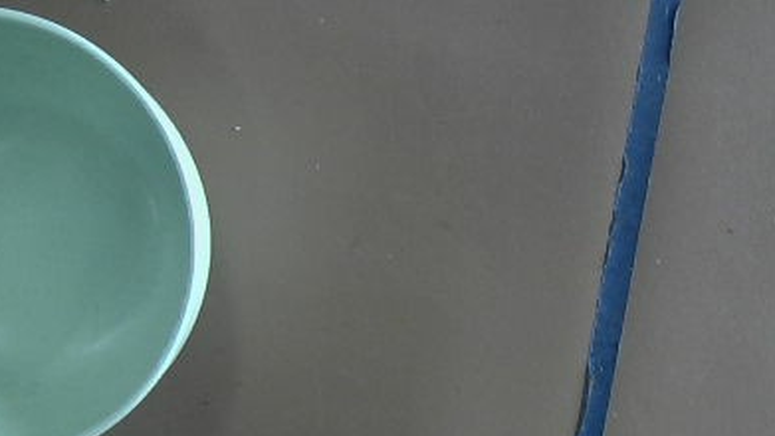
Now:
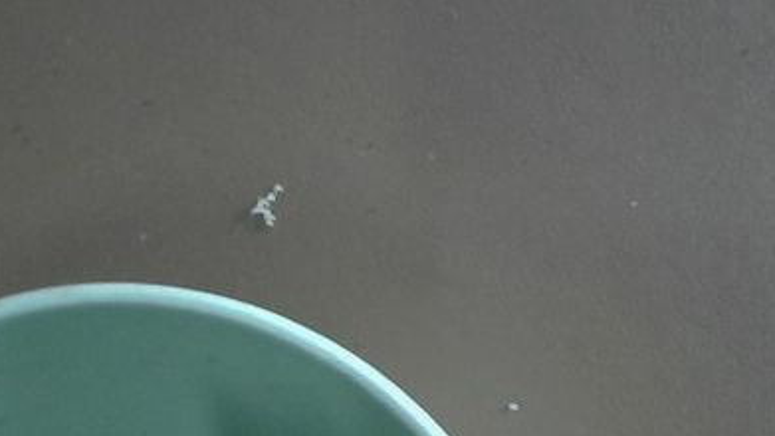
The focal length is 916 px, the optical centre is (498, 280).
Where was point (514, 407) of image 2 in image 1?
[237, 128]
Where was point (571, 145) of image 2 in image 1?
out of view
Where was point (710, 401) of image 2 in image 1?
[348, 140]
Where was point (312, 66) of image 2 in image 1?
out of view
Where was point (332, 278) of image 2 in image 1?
[141, 38]
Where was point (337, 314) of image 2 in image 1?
[142, 60]
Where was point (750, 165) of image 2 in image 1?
[390, 7]
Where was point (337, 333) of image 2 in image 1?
[141, 71]
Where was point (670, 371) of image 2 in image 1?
[328, 120]
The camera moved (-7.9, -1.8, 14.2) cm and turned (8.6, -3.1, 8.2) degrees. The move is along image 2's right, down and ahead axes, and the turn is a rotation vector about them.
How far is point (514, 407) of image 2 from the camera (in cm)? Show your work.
Same point in image 1: (237, 128)
Lens distortion: small
With the camera's turn undone = (237, 128) rotated by (-8.6, 3.1, -8.2) degrees = (283, 302)
Parallax in x = 283 - 514 = -231 px
Pixels from centre = 283 - 498 = -215 px
Depth = (focal length * move right - pixels from centre * move ahead) / parallax = (916 * (-7.9) - (-215) * 14.2) / (-231) = (-7236.4 - (-3053)) / (-231) = -4183.4 / (-231) = 18.1 cm
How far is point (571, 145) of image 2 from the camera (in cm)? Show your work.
Same point in image 1: out of view, so can't triangulate
Estimated depth: about 18.4 cm
